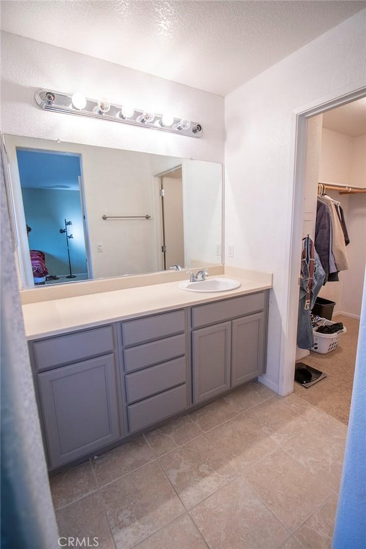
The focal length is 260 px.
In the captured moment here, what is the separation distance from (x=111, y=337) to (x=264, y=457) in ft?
3.65

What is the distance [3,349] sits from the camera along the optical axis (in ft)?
1.15

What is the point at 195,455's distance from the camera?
149cm

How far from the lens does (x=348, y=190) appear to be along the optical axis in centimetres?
297

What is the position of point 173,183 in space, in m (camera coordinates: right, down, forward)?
(-0.08, -0.76, 2.14)

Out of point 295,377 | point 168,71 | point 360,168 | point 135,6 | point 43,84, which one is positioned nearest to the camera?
point 135,6

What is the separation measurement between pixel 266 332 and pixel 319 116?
183cm

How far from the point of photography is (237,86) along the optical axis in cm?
204

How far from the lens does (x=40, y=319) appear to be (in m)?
1.33

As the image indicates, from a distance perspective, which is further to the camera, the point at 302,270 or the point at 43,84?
the point at 302,270

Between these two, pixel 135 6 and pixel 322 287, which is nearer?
pixel 135 6

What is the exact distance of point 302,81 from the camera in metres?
1.61

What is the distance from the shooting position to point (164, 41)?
4.96 ft

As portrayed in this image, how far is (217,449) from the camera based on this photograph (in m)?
1.53

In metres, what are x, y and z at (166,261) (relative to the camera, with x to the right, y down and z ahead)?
(-0.14, -0.11, 2.17)

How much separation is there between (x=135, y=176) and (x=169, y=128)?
0.46 meters

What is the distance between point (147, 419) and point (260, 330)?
1043 mm

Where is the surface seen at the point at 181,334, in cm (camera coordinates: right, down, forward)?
(-1, 38, 161)

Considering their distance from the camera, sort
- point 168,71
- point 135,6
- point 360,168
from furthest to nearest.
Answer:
point 360,168 → point 168,71 → point 135,6

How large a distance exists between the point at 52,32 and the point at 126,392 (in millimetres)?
2047

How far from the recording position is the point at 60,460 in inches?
52.0

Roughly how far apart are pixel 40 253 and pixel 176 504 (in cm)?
158

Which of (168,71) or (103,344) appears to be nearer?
(103,344)
